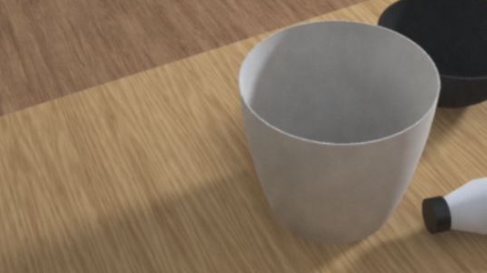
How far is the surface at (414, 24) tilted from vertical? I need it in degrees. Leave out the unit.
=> 26
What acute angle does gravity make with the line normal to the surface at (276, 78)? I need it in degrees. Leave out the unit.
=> 85
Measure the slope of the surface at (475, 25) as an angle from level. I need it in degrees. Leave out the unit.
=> 64
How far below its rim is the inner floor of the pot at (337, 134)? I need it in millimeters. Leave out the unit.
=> 132
